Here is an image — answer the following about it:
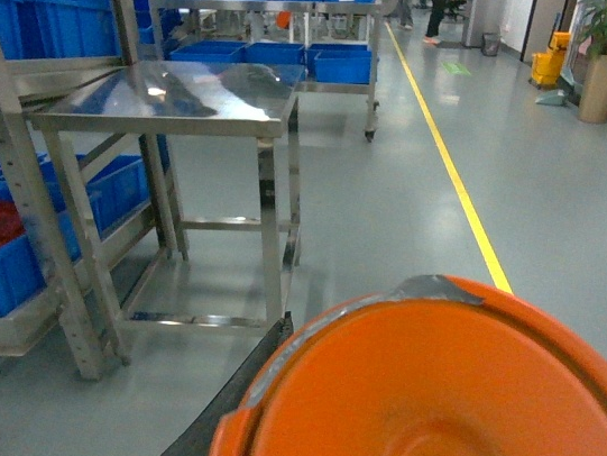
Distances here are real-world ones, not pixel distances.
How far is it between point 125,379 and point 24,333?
14.45 inches

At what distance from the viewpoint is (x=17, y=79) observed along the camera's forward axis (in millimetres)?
969

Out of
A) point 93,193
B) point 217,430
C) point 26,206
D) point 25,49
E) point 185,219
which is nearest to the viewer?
point 217,430

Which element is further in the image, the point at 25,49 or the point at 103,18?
the point at 103,18

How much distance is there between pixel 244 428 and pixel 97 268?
1.239m

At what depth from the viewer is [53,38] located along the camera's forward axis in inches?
47.59

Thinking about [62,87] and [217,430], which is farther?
[62,87]

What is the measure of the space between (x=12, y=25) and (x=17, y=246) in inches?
21.09

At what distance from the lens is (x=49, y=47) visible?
1.214 meters

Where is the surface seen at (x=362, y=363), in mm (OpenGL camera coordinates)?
(13, -29, -97)

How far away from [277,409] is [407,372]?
1.12 inches

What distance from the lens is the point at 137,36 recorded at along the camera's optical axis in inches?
57.92

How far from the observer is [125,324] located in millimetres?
1296

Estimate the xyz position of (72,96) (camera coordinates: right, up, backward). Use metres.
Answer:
(-0.555, 0.317, -1.110)

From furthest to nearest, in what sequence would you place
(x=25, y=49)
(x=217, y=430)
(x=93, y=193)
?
1. (x=93, y=193)
2. (x=25, y=49)
3. (x=217, y=430)

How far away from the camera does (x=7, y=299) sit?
3.481 ft

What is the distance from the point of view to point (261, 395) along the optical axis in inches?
3.70

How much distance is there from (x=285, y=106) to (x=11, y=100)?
1.832ft

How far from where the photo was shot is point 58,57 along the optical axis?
1.231 m

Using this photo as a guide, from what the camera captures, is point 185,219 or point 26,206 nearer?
point 26,206

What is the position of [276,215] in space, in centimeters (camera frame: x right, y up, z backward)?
(-6.3, 3.0, -108.2)

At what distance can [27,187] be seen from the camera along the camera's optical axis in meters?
0.999

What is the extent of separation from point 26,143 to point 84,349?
1.923ft
